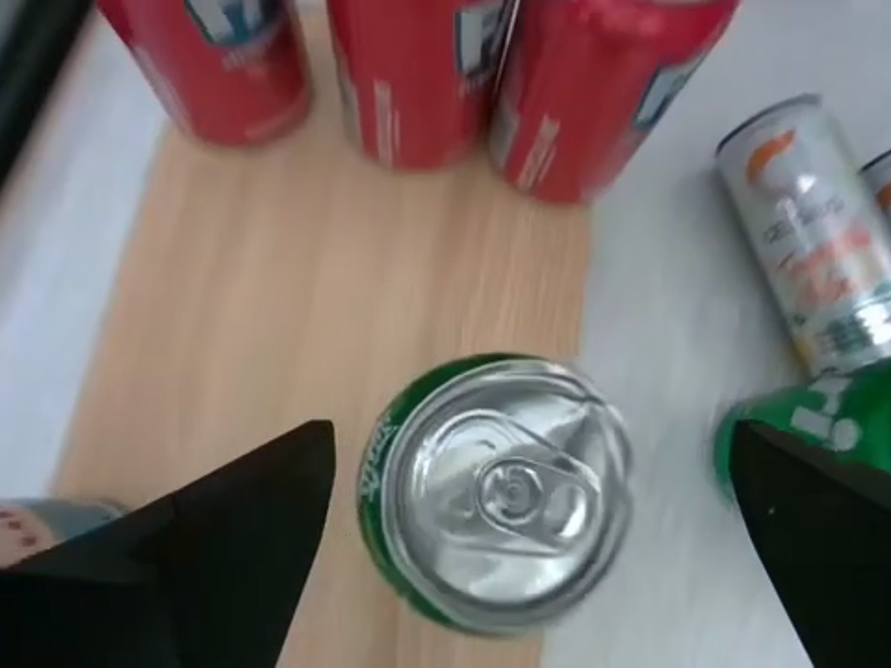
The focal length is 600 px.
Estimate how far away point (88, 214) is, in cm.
29.0
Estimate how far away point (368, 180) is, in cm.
26.6
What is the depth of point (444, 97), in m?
0.22
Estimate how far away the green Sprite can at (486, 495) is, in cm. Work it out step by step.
Physical size ≈ 5.6 cm
Endpoints: (359, 495), (628, 495)
Apparent size = 628 - 359 = 269 px
Distance = focal length * physical size / apparent size = 600 * 5.6 / 269 = 12.5 cm
